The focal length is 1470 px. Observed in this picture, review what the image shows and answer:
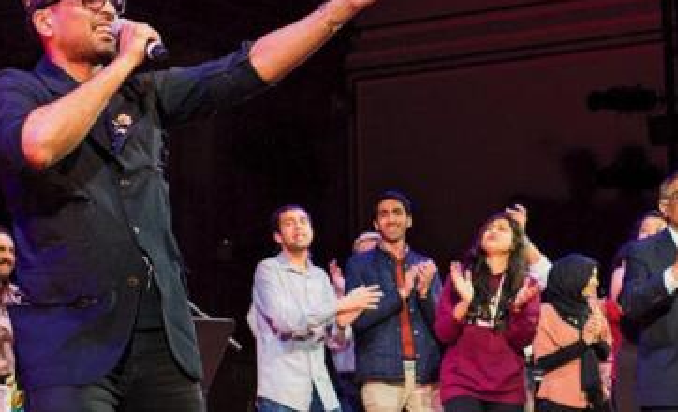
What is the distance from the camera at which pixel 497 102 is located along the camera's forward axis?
14.6 metres

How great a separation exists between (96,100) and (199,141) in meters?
10.4

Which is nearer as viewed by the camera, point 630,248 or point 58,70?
point 58,70

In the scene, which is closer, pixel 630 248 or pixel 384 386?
pixel 630 248

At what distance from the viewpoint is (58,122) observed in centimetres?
288

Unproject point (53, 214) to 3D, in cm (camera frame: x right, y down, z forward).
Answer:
(-58, 2, 304)

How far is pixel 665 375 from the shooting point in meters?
5.33

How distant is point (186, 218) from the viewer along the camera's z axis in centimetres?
1321

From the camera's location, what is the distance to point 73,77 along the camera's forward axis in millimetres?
3274

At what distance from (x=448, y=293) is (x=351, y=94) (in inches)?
355

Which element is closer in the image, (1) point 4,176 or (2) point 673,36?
(1) point 4,176

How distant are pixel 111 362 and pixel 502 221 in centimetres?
373

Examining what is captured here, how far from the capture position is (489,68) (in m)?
14.7

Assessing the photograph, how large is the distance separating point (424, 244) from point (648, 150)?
2.55 m

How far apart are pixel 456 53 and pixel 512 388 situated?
8.95m

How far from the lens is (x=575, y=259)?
7466mm

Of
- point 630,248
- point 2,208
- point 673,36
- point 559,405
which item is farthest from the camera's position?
point 2,208

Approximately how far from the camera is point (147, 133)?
3.26m

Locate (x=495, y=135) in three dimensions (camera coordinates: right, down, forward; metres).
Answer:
(1.55, -0.70, 14.59)

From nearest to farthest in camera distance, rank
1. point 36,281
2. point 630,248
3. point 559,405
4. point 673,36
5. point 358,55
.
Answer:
point 36,281, point 630,248, point 559,405, point 673,36, point 358,55

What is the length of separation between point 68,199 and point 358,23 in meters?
12.5

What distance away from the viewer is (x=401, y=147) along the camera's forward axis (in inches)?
591

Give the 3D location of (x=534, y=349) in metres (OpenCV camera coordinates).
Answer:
(1.00, 0.73, 7.42)
